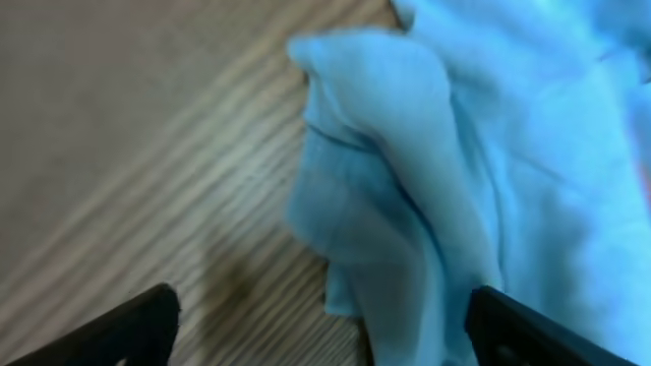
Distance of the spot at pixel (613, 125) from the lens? approx. 0.130 meters
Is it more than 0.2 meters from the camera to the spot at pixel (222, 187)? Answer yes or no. no
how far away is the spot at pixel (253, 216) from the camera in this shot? approx. 0.137 meters
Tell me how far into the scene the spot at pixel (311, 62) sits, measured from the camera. approx. 0.133 meters
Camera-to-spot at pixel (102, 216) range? approx. 0.136 meters
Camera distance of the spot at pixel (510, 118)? approx. 0.131 meters
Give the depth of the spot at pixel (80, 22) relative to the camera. approx. 0.136 meters
